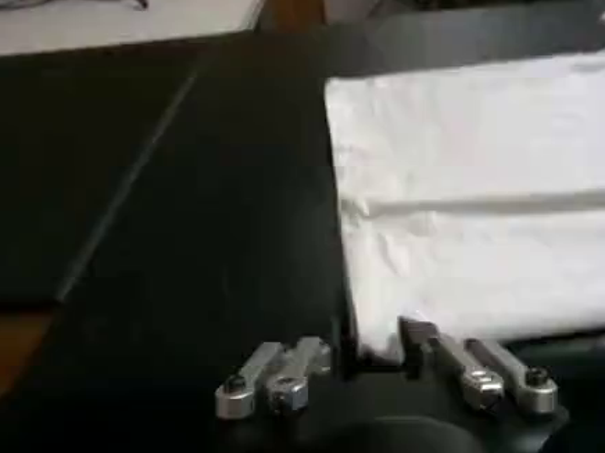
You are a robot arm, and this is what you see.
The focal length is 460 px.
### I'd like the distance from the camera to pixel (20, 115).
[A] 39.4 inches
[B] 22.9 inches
[B] 22.9 inches

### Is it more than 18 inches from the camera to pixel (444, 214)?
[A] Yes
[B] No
[B] No

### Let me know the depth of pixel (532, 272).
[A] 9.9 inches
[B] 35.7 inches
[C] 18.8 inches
[A] 9.9 inches

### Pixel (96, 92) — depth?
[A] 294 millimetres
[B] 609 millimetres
[B] 609 millimetres

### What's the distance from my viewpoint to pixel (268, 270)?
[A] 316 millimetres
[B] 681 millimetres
[A] 316 millimetres

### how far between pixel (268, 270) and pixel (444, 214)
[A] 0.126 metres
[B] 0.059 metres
[A] 0.126 metres

